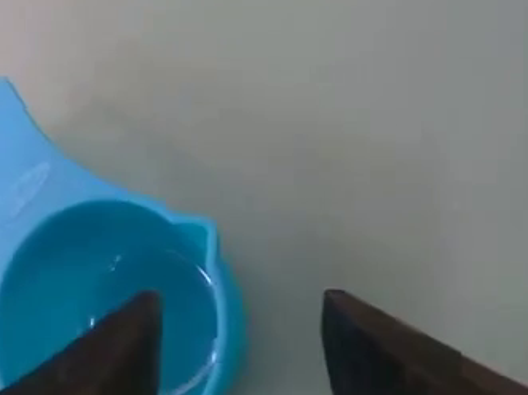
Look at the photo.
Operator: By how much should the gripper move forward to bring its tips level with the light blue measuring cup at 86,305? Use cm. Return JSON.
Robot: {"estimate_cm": 4.9}
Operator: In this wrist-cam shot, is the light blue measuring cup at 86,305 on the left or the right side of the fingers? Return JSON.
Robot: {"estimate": "left"}
